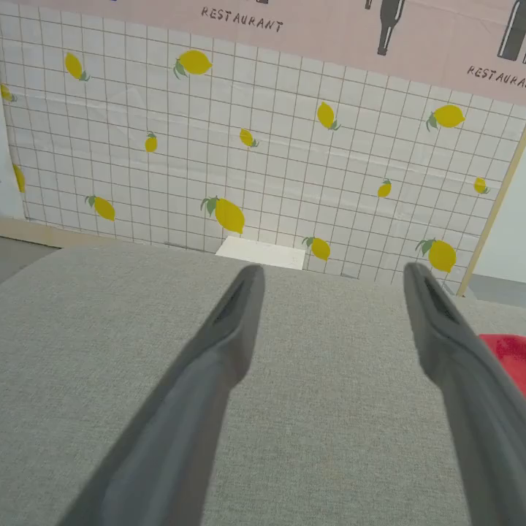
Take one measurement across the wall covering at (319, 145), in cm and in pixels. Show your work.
Physical size ≈ 127.6 cm
Opposite edges: (10, 145), (516, 145)
Size in the image = 516 - 10 = 506 px
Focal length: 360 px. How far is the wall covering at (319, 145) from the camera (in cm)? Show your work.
Distance from the camera = focal length × physical size / size in the image = 360 × 127.6 / 506 = 90.8 cm
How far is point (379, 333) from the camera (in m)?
0.372
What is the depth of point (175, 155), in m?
0.912
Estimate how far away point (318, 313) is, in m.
0.387
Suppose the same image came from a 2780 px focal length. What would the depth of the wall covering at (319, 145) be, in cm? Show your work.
Distance from the camera = focal length × physical size / size in the image = 2780 × 127.6 / 506 = 701.0 cm
